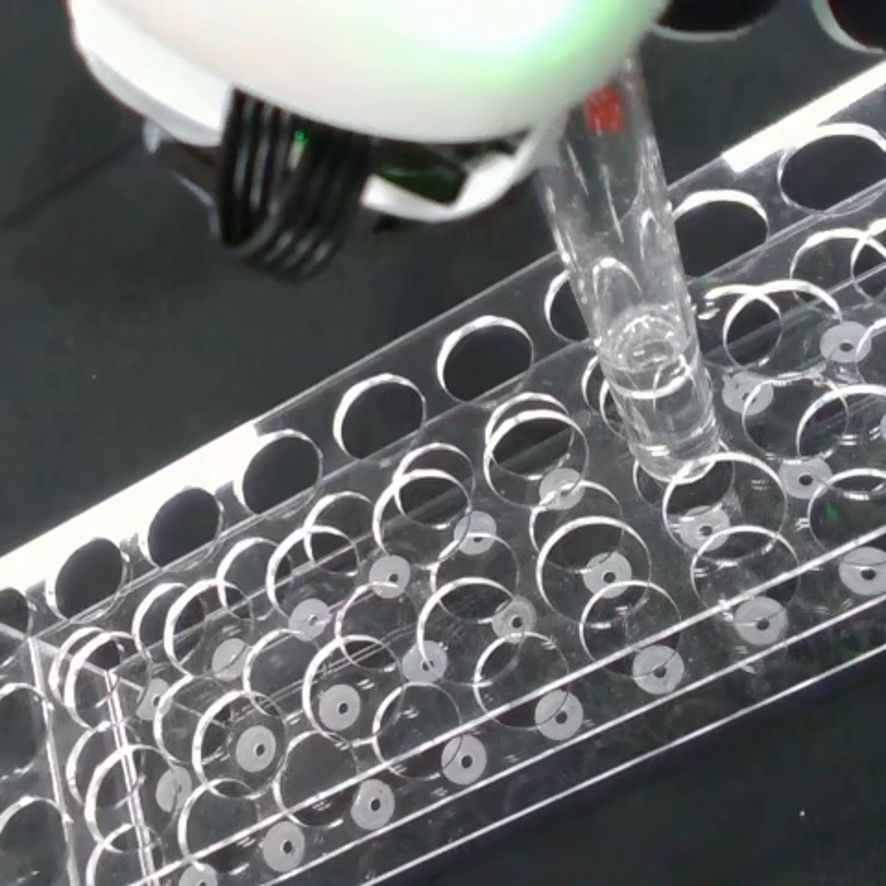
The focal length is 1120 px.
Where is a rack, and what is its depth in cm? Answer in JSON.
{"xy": [342, 683], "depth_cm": 26.0}
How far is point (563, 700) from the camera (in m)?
0.244
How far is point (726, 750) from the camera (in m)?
0.235
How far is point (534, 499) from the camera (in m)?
0.250
